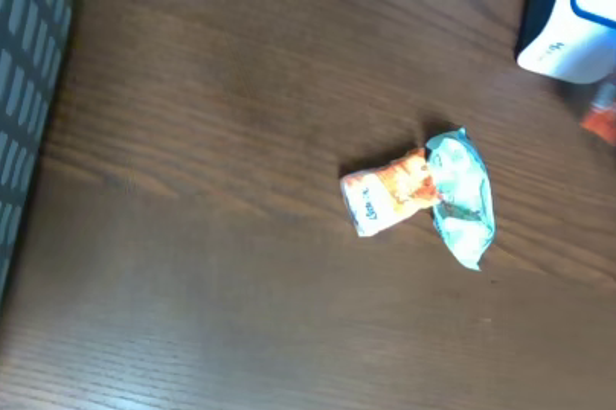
### A vertical line starts at the photo's centre and slides sideways. To cross the teal packet at pixel (464,215) before reaching a side edge, which way should it slide, right or left?
right

### If the gripper is at the image centre, which way, left or right, must it move in the image to reach the teal packet at pixel (464,215)?
right

